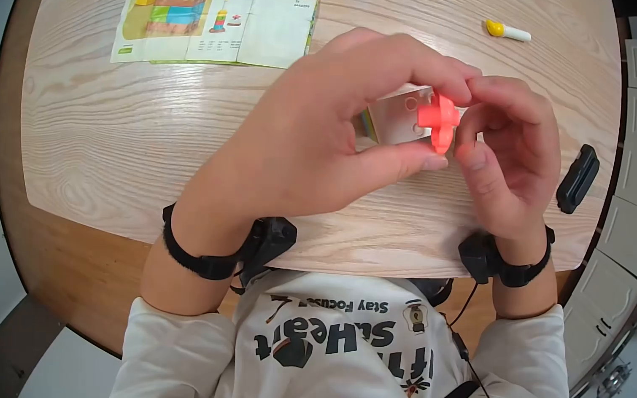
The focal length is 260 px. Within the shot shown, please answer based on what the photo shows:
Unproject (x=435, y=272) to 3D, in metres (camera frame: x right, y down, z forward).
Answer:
(0.141, 0.090, 0.286)

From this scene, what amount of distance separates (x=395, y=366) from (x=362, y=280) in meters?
0.123

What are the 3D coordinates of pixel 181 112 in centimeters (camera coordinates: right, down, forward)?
(-13.8, -8.5, 22.5)

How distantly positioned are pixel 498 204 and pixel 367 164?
0.085 metres

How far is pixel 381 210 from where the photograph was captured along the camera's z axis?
0.844 feet

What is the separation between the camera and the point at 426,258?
10.93 inches

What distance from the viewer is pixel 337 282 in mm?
319

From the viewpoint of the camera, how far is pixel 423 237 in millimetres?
269

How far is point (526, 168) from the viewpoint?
0.123m

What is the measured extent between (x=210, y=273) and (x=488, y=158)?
0.675 ft

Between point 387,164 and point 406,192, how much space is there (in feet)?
0.440

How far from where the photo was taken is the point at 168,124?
0.749 feet

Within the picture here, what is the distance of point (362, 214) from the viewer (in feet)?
0.847

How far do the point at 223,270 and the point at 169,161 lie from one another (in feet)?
0.433

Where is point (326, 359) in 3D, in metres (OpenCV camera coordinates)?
(0.005, 0.147, 0.206)

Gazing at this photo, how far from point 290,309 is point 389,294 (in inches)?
5.07

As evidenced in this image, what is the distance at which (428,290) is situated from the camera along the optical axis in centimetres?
41.6

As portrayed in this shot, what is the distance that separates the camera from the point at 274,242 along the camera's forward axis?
0.207m
